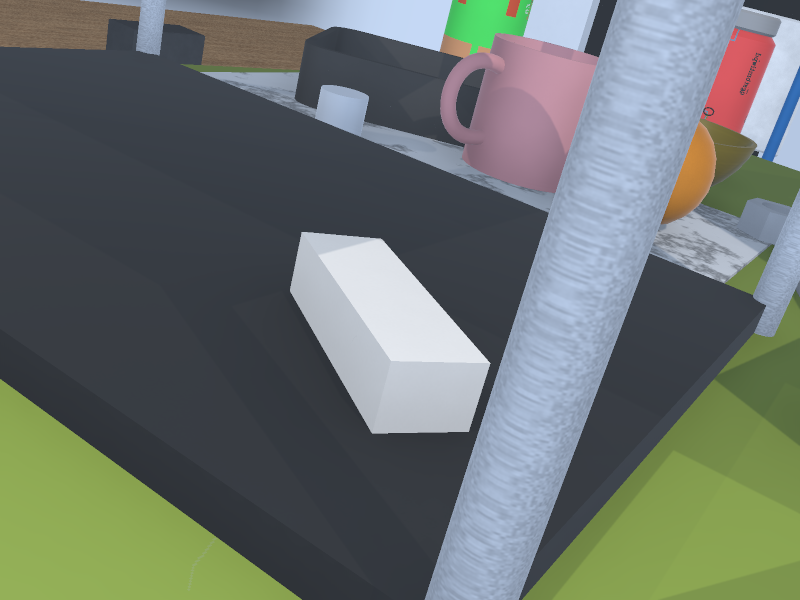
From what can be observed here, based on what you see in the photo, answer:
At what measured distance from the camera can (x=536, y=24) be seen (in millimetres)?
2251

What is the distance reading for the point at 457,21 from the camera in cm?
82.7

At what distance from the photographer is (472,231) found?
40.1 centimetres

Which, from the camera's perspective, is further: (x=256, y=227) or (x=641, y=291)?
(x=641, y=291)

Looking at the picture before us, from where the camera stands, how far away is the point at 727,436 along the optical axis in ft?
0.996

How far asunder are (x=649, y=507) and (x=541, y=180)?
0.333 meters

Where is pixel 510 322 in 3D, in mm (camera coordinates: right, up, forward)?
(40, -8, 313)

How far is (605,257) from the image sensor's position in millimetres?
124

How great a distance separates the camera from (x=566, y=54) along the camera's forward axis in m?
0.598

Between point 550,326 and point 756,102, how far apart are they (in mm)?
2210

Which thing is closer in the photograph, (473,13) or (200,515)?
(200,515)

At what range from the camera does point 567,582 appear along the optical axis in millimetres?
211

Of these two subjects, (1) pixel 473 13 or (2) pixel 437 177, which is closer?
(2) pixel 437 177

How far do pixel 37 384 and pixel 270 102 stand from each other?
0.358m

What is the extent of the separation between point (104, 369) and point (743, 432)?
0.725 feet

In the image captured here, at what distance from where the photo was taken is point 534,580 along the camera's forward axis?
20.4 cm

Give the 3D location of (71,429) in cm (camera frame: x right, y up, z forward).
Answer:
(-8.4, -3.3, 21.8)
